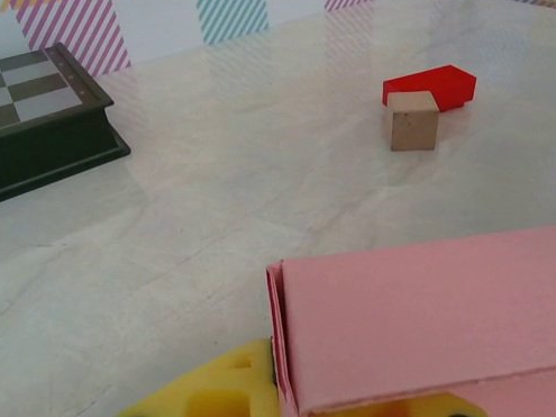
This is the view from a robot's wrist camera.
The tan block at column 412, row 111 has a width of 3.3 cm.
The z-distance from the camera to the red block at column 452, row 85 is 32.8 cm.
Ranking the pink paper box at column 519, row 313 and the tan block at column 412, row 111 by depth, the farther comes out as the tan block.
